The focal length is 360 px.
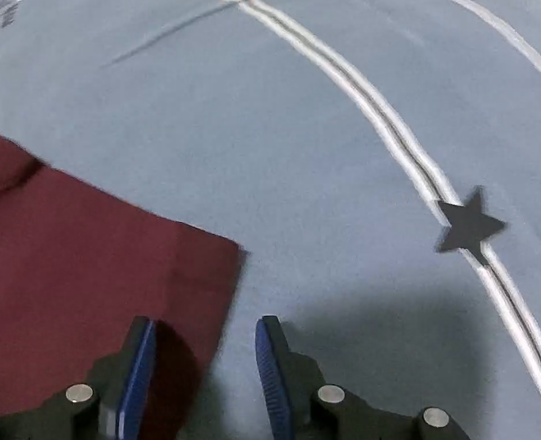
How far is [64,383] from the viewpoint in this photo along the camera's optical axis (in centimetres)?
11.0

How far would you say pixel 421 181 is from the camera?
14.9 centimetres

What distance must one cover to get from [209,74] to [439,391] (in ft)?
0.621

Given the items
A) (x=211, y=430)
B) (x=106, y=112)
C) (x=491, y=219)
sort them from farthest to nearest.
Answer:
1. (x=106, y=112)
2. (x=491, y=219)
3. (x=211, y=430)

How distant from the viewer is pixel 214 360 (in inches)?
4.72

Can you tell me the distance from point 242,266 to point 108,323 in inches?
2.25

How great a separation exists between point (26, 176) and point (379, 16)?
24.4 cm

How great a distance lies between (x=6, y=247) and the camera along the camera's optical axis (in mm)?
137

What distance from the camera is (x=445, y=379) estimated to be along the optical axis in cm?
11.2

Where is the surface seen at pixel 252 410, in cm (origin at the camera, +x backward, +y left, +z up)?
(-11.1, 0.4, -6.6)

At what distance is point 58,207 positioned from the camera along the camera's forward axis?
0.491ft

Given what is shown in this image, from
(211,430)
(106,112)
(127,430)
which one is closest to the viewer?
(127,430)

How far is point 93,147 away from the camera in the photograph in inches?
6.63

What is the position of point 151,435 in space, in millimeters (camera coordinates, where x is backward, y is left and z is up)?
(-105, 40, -78)

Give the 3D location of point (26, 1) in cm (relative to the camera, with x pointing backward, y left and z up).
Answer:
(-30.2, 28.5, 28.3)

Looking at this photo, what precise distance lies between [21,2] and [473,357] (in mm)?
544

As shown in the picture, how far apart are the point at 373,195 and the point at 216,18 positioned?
164mm

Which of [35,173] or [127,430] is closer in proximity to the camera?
[127,430]

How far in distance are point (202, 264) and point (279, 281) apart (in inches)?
1.21

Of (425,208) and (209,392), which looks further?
(425,208)

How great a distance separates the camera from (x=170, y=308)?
126 mm

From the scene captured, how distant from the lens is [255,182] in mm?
152
